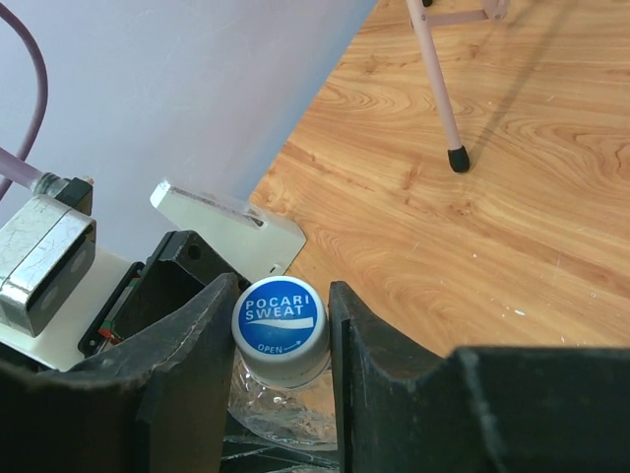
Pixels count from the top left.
Roughly how far is the point at 273,43 from the point at 566,343 in the actual scene? In centimeters, please. A rough figure will do.
approximately 62 cm
Give me the depth of the point at 472,77. In centimeters, please. A rough figure will do.
approximately 51 cm
How far back from the lens is the point at 314,143? In centimeters, please. A rough figure will do.
approximately 69 cm
